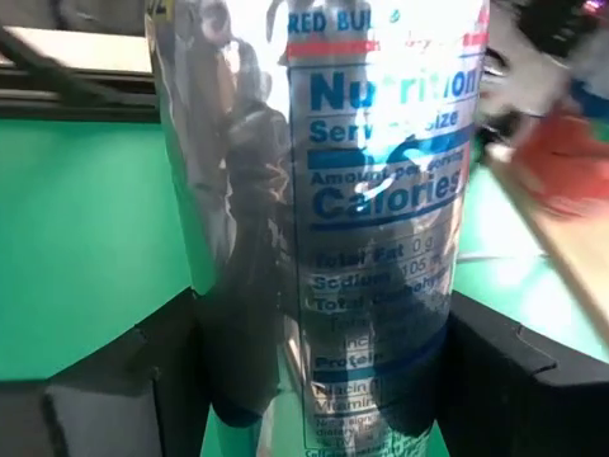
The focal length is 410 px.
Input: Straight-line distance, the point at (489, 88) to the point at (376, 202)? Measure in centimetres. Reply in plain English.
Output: The actual distance between the point at (489, 88) and the point at (376, 202) is close to 36.6 cm.
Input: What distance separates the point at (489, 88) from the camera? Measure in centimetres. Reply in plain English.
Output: From where the picture was taken, the point at (489, 88) is about 37.0 cm away.
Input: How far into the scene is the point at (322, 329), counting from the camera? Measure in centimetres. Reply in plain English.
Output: The point at (322, 329) is at a depth of 6.7 cm.
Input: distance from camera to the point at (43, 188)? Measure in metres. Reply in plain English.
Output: The point at (43, 188) lies at roughly 0.366 m from the camera.
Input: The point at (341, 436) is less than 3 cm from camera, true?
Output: no
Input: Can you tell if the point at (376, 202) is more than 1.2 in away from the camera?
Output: yes
